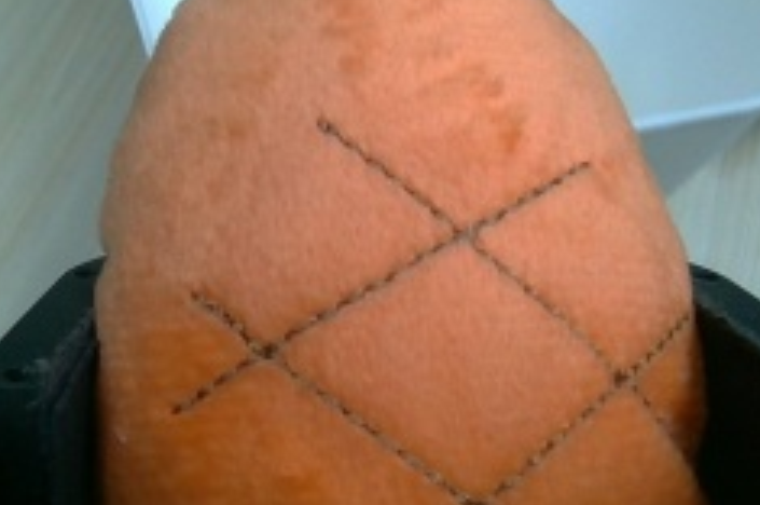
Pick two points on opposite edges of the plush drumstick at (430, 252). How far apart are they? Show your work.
Physical span ≈ 6.3 cm
Endpoints: (108, 252), (680, 252)
Apparent span = 680 - 108 = 572 px
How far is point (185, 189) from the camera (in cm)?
7.1
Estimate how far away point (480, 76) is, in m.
0.070
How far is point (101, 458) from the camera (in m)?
0.074
